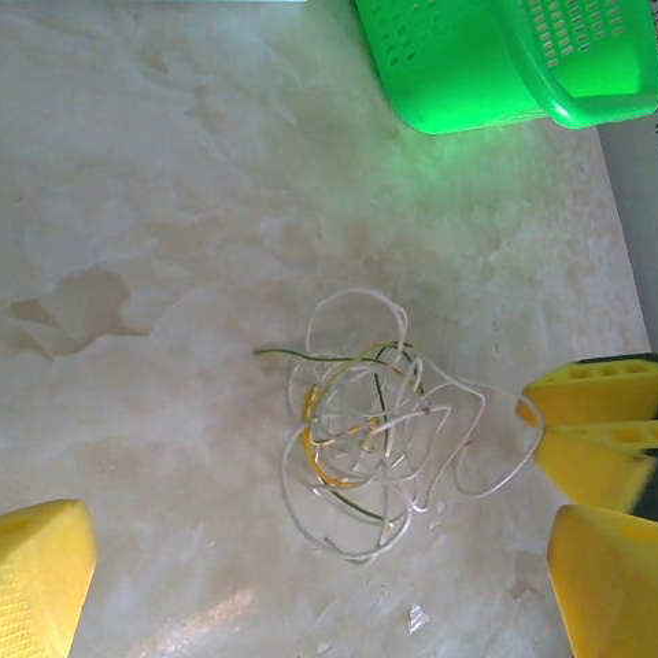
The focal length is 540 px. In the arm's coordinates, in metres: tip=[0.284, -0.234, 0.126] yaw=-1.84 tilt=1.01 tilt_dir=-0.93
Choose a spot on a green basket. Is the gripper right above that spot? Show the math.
Green basket: pixel (461, 65)
Going straight down, the gripper lands at: (80, 508)
Offset right in the image ≈ 0.137 m
Offset up in the image ≈ 0.211 m
Image right, in the arm's axes = (cos(yaw), sin(yaw)) = (cos(-1.84), sin(-1.84)) = (-0.266, -0.964)
Image up, in the arm's axes = (-sin(yaw), cos(yaw)) = (0.964, -0.266)
Move = offset right × image right + offset up × image up = 0.137 × (-0.266, -0.964) + 0.211 × (0.964, -0.266) = (0.167, -0.188) m
Target = tip + move = (0.284, -0.234) + (0.167, -0.188) = (0.451, -0.422) m
Distance to move = √(0.167² + (-0.188)²) = 0.251 m
Lined up (within 0.02 m)? 0.251 ≥ 0.02, so no
